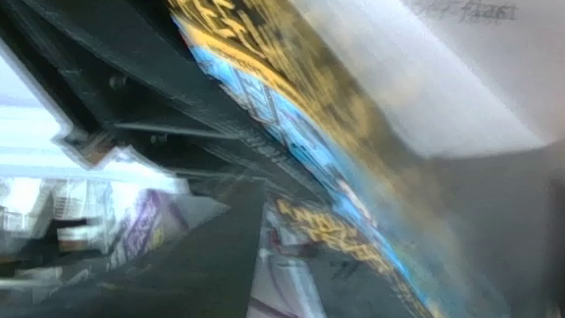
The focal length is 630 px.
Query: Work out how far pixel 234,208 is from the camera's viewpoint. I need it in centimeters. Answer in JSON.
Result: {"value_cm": 12.2}
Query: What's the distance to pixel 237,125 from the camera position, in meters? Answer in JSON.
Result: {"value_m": 0.203}
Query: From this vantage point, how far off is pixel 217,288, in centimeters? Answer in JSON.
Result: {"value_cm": 11.1}
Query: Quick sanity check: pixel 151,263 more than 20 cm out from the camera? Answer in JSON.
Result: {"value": false}
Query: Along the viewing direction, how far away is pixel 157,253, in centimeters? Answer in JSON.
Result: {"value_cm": 9.8}
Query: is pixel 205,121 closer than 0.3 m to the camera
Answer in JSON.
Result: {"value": true}
